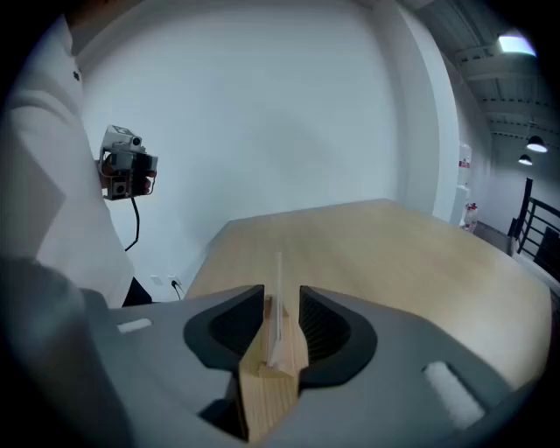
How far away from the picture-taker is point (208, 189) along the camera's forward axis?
609 mm

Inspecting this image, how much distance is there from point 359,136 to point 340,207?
1.355ft

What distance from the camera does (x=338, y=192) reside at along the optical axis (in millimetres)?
688

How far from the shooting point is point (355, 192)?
0.697m

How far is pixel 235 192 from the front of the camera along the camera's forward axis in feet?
2.069

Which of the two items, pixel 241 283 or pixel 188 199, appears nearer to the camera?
pixel 241 283

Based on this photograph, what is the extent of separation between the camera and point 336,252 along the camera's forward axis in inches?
13.65

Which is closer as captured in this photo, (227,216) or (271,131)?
(271,131)

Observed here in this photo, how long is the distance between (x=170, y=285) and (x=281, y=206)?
1062 millimetres

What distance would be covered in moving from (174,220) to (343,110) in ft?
3.609

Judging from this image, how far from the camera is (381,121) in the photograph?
0.556 meters

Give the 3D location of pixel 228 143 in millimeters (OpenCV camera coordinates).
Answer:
(-245, -374, 543)

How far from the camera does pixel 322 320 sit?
0.074 m

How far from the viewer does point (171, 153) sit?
51.6cm

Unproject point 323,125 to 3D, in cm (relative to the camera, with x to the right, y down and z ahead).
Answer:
(21.0, -48.2, 55.4)

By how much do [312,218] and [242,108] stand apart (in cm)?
61.0

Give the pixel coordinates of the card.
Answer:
(280,294)

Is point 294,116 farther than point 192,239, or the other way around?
point 192,239
